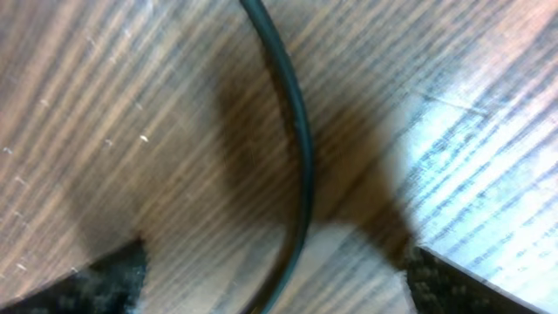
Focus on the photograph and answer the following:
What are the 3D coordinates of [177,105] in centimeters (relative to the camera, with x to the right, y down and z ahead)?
(-2.7, -1.4, 7.5)

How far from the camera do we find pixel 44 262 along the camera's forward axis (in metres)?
0.098

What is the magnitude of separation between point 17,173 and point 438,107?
12.2 cm

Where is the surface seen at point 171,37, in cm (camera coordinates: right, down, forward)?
(-2.6, -2.9, 6.8)

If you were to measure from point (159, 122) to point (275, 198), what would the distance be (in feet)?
0.130

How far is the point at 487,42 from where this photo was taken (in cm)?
6.8

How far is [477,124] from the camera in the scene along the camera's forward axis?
77mm

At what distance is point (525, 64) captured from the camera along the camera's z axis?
0.231ft

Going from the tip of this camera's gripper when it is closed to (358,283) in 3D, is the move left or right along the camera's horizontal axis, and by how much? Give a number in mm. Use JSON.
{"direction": "right", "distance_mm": 29}

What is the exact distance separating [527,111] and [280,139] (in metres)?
0.067

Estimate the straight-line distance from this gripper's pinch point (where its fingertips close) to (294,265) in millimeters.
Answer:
7

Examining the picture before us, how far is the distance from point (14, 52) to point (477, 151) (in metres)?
0.125

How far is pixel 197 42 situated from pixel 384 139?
0.181 feet

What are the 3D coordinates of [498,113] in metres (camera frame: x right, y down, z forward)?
(0.059, -0.012, 0.076)

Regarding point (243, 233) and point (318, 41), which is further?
point (243, 233)

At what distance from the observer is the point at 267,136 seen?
7.8 cm

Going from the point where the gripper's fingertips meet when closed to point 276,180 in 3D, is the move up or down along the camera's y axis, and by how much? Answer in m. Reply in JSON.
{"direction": "up", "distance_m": 0.027}

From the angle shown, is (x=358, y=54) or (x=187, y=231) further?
(x=187, y=231)

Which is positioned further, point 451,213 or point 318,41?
point 451,213

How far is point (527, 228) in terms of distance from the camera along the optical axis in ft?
0.299

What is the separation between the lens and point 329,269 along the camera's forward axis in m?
0.098

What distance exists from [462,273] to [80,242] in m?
0.115

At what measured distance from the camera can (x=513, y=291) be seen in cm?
10.3

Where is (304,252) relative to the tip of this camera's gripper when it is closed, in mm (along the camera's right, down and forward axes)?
(9, -2, 0)

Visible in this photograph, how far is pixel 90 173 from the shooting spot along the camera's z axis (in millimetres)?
83
